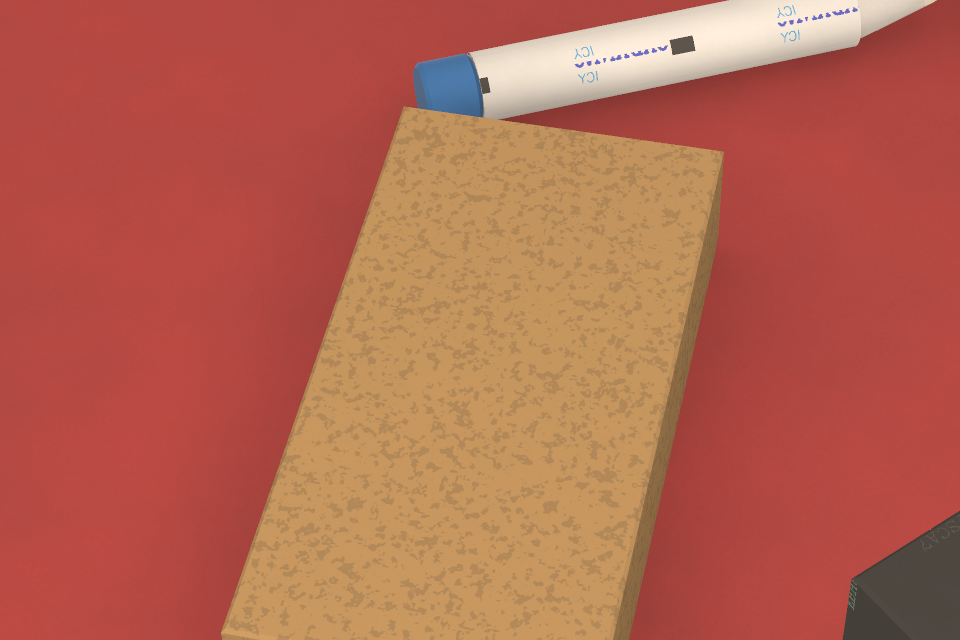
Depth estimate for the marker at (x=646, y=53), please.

The marker at (x=646, y=53) has a depth from the camera of 61.9 centimeters.

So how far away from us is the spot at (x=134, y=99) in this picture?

In camera coordinates, the spot at (x=134, y=99) has a depth of 63.4 centimeters.

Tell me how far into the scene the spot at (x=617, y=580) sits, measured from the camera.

The depth of the spot at (x=617, y=580) is 49.8 centimeters.

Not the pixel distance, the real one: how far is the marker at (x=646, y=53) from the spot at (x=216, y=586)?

The spot at (x=216, y=586) lies at a distance from the marker at (x=646, y=53) of about 17.3 centimeters.

